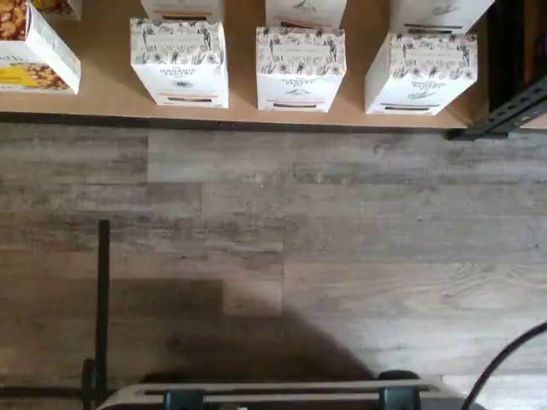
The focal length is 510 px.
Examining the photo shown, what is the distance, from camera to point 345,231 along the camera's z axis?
3.046 ft

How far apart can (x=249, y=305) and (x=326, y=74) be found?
42.5cm

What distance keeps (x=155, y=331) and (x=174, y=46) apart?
1.582ft

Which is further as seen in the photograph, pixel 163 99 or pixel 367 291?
pixel 367 291

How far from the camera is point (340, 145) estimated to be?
3.103 feet

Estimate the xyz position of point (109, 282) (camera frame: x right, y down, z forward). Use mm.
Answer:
(-300, 119, 907)

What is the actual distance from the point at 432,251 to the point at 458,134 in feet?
0.70

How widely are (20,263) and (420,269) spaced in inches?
27.80

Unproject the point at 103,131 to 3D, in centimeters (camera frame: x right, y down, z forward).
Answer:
(-31.8, -15.0, 93.1)

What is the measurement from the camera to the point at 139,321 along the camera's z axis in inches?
35.51

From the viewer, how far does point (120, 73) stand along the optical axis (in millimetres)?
872

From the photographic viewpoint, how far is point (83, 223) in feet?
3.00

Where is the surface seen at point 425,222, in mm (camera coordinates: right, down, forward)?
(262, 15, 936)

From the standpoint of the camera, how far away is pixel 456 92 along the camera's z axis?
0.75 metres

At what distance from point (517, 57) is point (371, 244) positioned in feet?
1.26

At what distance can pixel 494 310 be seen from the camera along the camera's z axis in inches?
36.44

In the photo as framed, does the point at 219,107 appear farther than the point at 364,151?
No

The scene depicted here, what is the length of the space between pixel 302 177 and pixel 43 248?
18.70 inches

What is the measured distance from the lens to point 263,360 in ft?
2.96

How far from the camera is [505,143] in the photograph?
955mm
